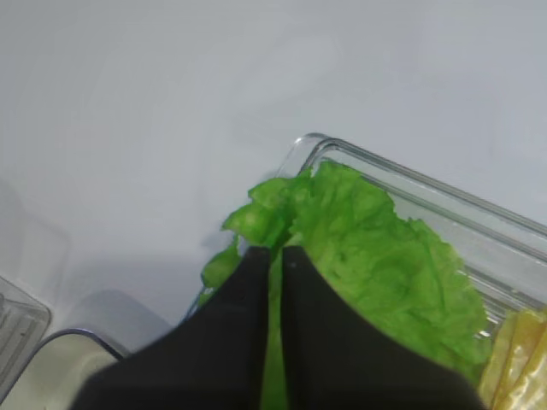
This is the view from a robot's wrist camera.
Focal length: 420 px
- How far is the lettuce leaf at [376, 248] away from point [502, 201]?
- 0.081 m
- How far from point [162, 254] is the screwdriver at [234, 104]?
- I can't see the screwdriver here.
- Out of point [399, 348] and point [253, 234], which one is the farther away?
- Point [253, 234]
